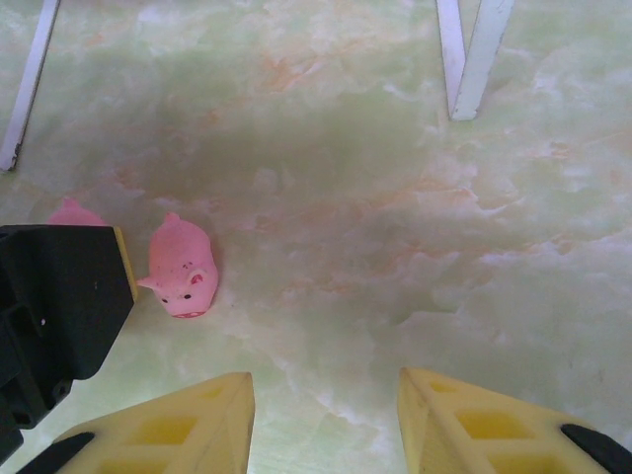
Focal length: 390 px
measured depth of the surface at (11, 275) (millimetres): 116
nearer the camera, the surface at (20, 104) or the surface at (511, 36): surface at (511, 36)
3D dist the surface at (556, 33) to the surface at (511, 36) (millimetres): 24
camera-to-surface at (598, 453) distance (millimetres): 54
